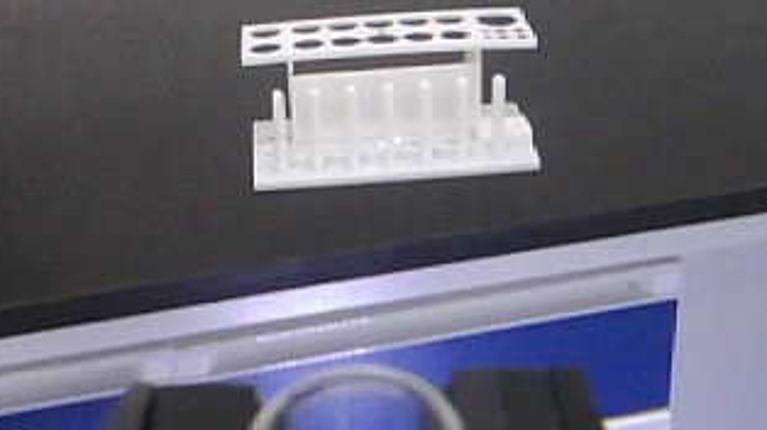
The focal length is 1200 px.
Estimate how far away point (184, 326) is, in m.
0.82
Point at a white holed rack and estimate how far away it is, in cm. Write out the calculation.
Position in the image: (414, 116)
Edges: (386, 13), (399, 178)
Span in pixels = √((399 - 386)² + (178 - 13)²) = 166 px
Actual span ≈ 12.9 cm
Depth = focal length · actual span / span in pixels = 1200 · 12.9 / 166 = 93.3 cm
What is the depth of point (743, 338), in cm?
141.8
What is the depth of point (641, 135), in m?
0.94
